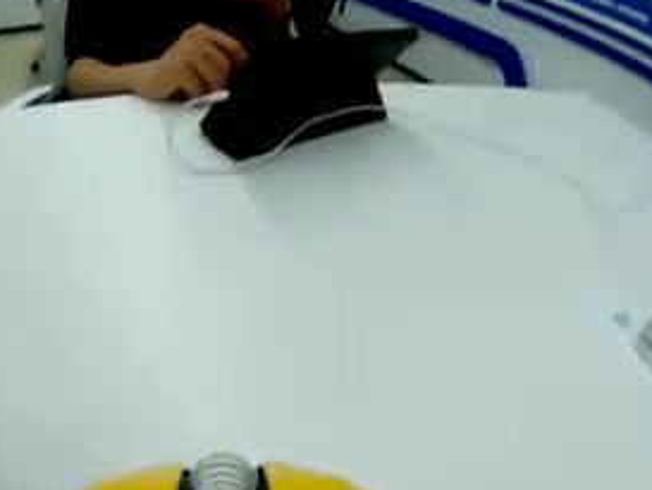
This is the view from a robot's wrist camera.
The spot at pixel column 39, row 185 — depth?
That's 38.1 cm.
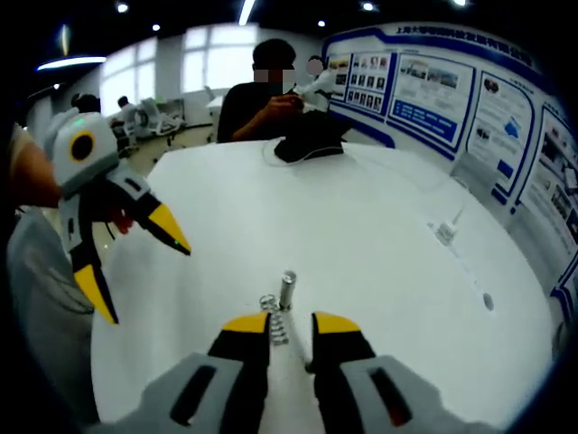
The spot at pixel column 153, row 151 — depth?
That's 265.9 cm.
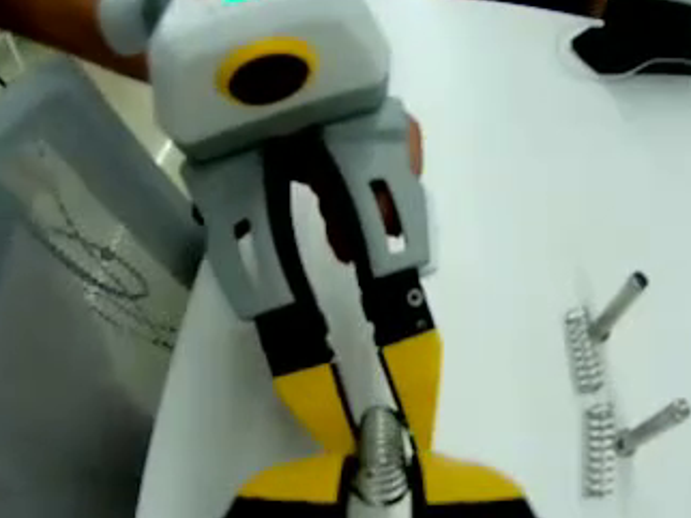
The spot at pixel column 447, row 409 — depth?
That's 22.6 cm.
